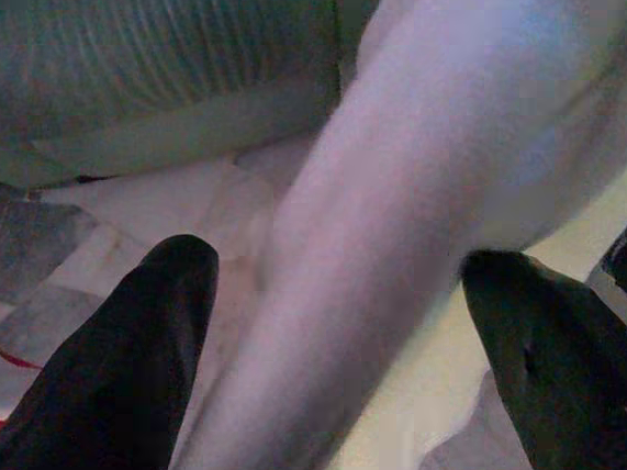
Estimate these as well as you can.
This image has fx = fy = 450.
point 123,379 depth value (centimeters): 6
more distant: point 135,382 or point 43,221: point 43,221
point 592,326 or point 63,81 farther away: point 63,81
point 252,187 depth estimate (centimeters): 85
point 55,271 z-depth (centimeters): 84
